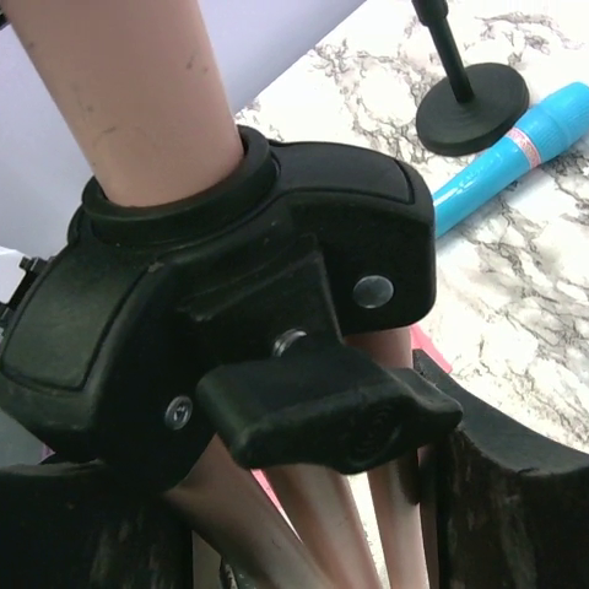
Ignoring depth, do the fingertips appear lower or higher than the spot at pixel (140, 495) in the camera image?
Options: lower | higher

higher

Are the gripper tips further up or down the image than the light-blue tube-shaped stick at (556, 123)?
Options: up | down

down

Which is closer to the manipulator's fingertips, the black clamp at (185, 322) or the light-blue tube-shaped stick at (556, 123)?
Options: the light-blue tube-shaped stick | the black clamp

the black clamp

